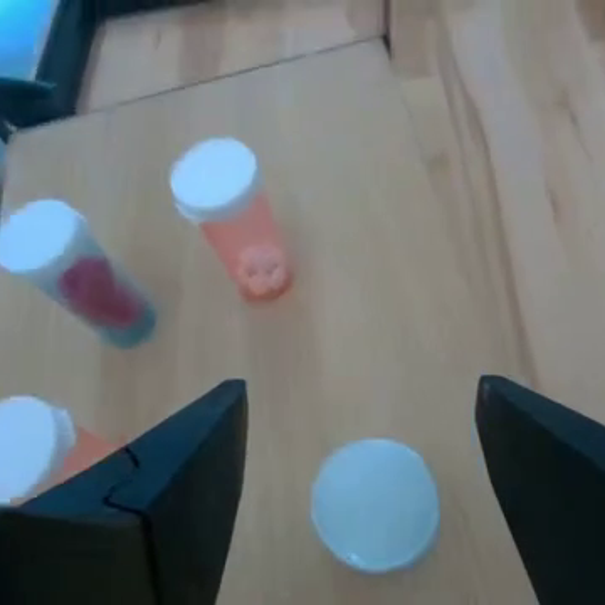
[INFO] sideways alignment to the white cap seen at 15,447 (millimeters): 82 to the left
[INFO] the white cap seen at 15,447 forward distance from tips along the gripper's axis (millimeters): 15
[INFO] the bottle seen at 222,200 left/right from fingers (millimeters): 36 to the left
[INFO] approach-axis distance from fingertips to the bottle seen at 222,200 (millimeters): 62
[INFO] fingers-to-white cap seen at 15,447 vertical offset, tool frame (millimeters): 21 down
